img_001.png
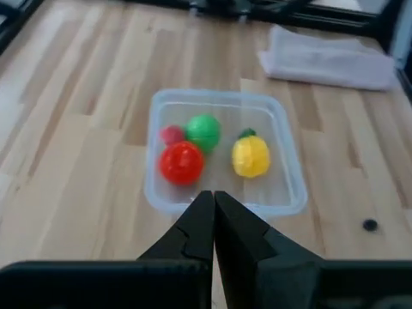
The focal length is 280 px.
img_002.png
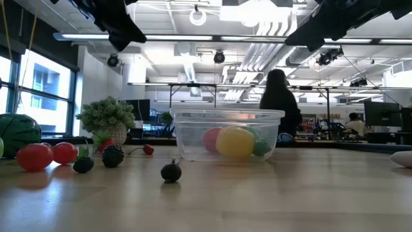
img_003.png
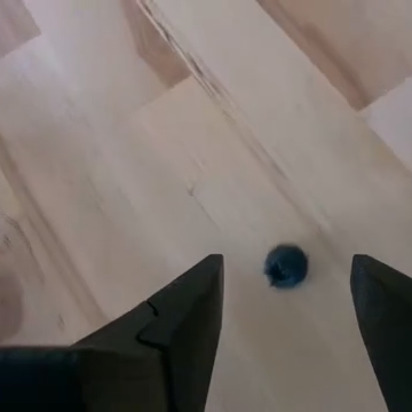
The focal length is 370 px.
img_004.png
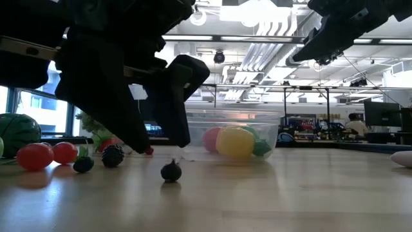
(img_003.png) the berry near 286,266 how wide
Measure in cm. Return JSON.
{"answer_cm": 1.5}
